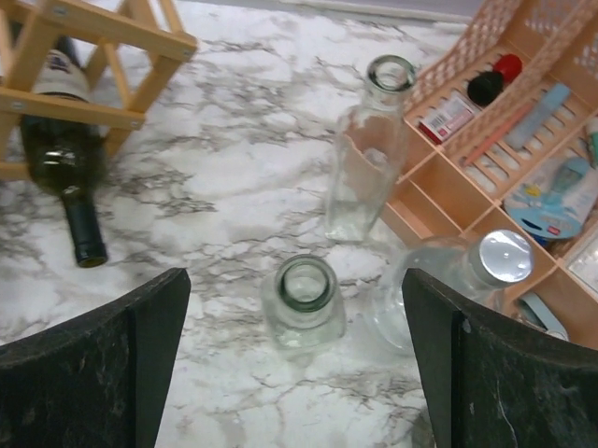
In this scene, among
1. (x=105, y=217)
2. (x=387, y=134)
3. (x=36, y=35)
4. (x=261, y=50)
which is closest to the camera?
(x=387, y=134)

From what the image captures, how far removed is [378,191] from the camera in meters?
0.337

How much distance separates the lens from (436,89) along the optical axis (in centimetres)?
52.7

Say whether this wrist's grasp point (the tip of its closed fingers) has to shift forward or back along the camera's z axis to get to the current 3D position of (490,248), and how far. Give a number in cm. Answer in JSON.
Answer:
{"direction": "forward", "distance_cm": 8.1}

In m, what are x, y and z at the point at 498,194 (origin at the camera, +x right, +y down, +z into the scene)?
(0.245, -0.036, 0.489)

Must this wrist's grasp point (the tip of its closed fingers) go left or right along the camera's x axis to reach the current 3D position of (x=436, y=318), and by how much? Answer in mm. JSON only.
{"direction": "right", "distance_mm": 38}

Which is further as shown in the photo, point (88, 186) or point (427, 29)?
point (427, 29)

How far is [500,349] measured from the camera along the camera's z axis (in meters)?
0.075

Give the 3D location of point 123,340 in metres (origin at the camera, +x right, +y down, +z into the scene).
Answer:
(-0.042, 0.028, 0.099)

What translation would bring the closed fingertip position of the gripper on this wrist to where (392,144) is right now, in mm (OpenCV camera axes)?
(68, -77, 140)

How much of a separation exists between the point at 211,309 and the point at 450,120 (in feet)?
1.225

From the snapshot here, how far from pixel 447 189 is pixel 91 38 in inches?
16.90

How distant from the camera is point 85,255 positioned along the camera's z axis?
380mm

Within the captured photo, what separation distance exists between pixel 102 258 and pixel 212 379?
0.166 m

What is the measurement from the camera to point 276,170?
1.673ft

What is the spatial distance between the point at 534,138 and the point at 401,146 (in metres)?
0.330

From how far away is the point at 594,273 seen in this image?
0.409m

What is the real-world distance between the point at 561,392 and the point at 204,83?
57.0cm

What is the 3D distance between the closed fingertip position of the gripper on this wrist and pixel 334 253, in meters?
0.326

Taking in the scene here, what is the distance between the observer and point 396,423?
409mm

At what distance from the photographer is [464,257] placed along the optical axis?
0.249 meters

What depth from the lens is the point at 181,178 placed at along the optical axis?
50.6cm

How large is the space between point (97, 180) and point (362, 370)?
0.339 metres

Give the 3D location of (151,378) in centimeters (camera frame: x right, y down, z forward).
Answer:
(-4.2, 4.4, 11.6)

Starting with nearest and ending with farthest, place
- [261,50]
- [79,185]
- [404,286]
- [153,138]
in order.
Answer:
[404,286]
[79,185]
[153,138]
[261,50]

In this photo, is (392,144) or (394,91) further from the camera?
(392,144)

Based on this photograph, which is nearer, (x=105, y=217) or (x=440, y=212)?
(x=440, y=212)
